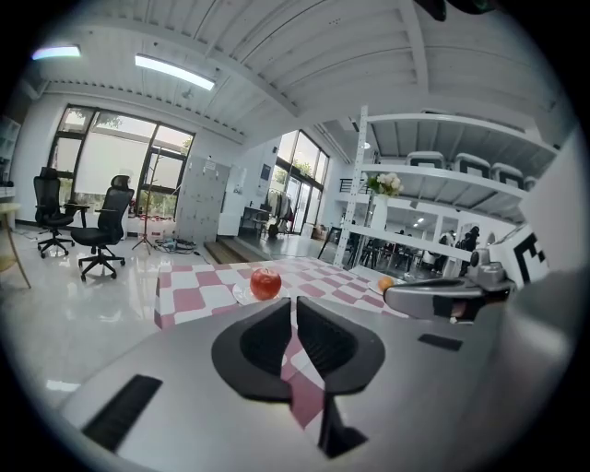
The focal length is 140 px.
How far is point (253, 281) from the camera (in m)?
0.32
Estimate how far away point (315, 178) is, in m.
6.06
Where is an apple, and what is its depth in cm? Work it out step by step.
Pixel: (265, 282)
Opposite edges: (250, 283), (281, 283)
Span in pixels = 281 - 250 = 31 px
Real span ~ 7.7 cm
Depth = focal length * real span / span in pixels = 140 * 7.7 / 31 = 34.8 cm
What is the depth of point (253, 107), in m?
1.96
